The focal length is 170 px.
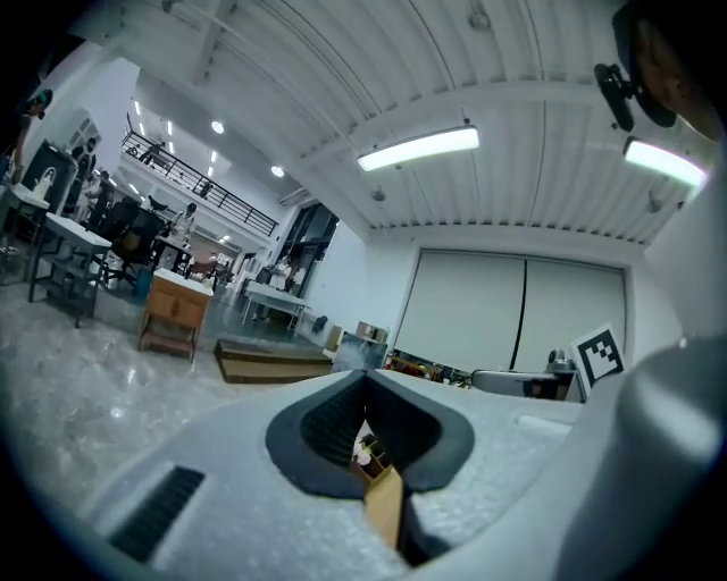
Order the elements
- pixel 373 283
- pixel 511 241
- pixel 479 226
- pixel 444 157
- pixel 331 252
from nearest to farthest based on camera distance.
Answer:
1. pixel 444 157
2. pixel 511 241
3. pixel 479 226
4. pixel 373 283
5. pixel 331 252

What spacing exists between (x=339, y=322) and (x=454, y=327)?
2.101 metres

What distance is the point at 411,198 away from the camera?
2.375 metres

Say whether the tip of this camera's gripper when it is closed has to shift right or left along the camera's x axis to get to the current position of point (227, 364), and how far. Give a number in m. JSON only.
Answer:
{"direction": "left", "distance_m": 1.465}

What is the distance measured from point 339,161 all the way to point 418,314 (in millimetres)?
2638

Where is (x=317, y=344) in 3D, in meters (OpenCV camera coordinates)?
(-0.925, 1.215, 3.196)

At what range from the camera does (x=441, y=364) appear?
7.344 feet

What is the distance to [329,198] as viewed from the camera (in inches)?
107.33

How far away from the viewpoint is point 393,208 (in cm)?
276.8

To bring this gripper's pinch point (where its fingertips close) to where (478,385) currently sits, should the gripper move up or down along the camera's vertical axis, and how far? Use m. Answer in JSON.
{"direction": "down", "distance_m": 0.079}

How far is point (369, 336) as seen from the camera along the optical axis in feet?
8.920

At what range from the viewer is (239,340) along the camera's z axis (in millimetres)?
1922

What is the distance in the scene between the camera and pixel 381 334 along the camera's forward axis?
2.662 metres

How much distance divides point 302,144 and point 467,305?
334.1cm

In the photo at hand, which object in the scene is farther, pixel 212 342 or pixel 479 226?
pixel 479 226

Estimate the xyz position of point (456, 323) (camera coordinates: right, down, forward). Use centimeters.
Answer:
(138.0, 61.6, 234.8)

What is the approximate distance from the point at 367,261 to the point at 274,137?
8.743 feet

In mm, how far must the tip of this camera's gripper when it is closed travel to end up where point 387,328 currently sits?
2715

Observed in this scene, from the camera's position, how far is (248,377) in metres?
1.440

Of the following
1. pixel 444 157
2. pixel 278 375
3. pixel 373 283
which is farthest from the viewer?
pixel 373 283

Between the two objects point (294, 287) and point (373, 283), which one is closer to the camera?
point (373, 283)

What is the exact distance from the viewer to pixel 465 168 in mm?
1550

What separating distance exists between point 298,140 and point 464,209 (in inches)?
99.51

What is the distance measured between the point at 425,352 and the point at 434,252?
175.2 cm

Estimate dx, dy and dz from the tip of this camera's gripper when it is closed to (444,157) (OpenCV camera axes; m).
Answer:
(0.881, -1.451, 1.418)

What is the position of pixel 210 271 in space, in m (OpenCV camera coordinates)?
(-4.900, -0.364, 4.355)

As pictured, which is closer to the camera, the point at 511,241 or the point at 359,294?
the point at 511,241
